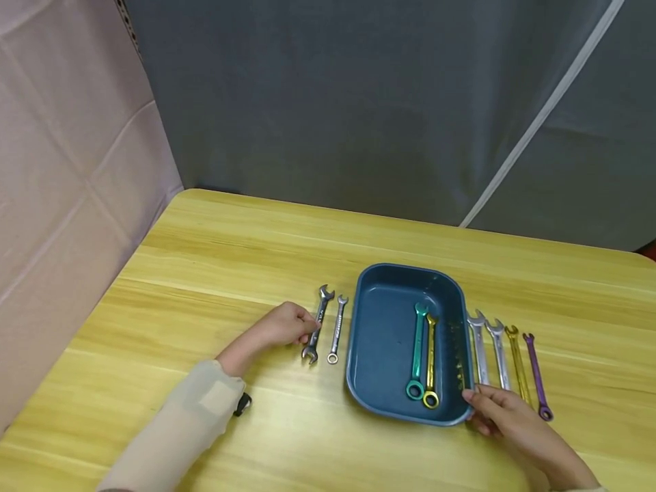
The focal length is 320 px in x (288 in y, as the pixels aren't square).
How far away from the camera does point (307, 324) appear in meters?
0.464

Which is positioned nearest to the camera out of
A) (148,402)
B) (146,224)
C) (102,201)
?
(148,402)

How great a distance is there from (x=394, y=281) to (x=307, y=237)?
0.192 m

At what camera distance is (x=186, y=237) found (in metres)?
0.612

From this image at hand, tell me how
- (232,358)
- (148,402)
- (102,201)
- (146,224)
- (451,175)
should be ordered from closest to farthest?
(232,358)
(148,402)
(102,201)
(451,175)
(146,224)

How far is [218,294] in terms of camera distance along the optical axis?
53.9cm

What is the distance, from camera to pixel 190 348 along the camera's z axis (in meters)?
0.482

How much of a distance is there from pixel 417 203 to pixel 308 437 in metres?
0.482

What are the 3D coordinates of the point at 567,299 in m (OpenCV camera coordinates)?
(0.419, 0.105, 0.577)

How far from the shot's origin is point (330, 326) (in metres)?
0.514

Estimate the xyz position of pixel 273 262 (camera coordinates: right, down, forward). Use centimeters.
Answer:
(-10.0, 3.5, 58.6)

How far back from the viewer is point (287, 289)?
21.75 inches

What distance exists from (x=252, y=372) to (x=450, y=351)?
0.299 metres

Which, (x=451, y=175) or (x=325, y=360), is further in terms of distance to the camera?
(x=451, y=175)

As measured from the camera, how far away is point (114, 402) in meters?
0.426

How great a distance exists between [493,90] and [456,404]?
48.5 centimetres

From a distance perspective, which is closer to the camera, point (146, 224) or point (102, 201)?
point (102, 201)

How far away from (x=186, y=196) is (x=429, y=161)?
0.493 metres

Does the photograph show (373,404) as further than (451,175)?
No

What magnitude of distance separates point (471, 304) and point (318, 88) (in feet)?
1.520

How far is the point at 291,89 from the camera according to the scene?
0.486 metres

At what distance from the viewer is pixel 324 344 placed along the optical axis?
0.497 meters

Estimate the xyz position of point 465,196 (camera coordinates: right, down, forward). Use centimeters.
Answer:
(25.4, -10.2, 60.1)
